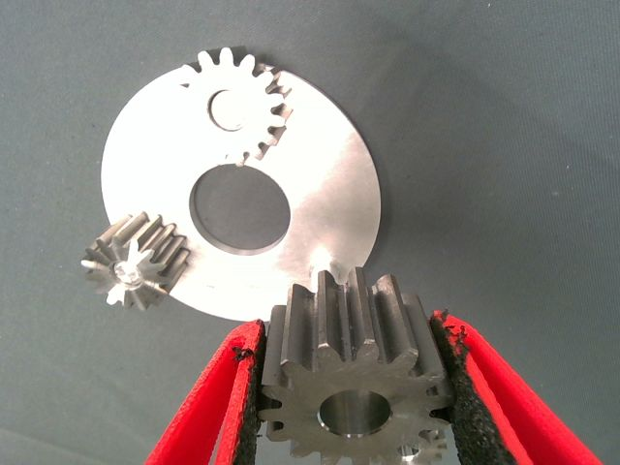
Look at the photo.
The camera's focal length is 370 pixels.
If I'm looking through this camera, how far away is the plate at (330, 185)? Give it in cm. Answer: The depth is 17.4 centimetres.
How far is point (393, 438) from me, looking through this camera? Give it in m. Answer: Somewhere near 0.084 metres.
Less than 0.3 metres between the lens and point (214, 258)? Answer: yes
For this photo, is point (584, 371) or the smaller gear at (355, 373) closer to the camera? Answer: Going with the smaller gear at (355, 373).
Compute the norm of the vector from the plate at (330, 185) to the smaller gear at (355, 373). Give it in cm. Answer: It's about 11.2 centimetres.
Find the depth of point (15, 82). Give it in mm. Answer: 165 millimetres or so.
